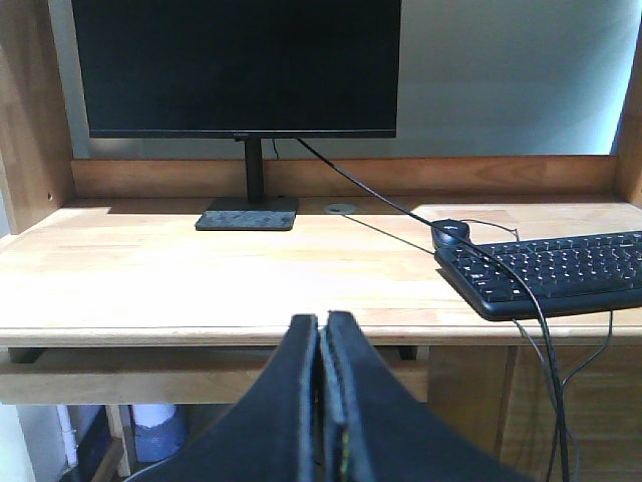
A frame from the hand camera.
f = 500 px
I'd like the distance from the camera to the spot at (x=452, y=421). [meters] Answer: 0.672
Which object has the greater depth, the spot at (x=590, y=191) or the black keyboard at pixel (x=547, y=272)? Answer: spot at (x=590, y=191)
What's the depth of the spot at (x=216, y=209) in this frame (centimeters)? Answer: 95.8
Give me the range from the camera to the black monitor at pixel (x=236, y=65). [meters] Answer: 0.830
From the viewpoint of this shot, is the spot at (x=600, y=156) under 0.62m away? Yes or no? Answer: no
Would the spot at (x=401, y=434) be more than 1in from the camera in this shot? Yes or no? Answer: yes
